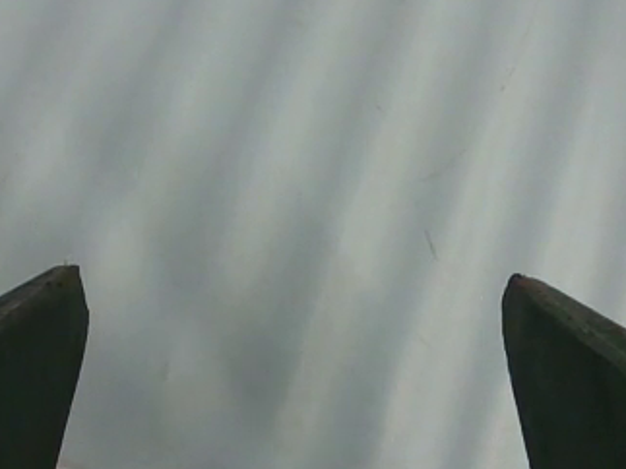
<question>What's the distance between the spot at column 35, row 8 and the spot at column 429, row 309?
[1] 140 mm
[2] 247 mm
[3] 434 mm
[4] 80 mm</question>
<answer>1</answer>
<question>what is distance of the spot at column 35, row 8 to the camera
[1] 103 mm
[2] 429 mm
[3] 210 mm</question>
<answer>3</answer>
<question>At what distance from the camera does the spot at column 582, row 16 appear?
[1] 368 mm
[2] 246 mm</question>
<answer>2</answer>
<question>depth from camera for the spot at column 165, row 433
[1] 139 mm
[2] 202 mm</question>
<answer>2</answer>
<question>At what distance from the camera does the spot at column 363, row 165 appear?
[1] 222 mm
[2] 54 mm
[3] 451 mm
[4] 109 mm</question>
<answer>1</answer>
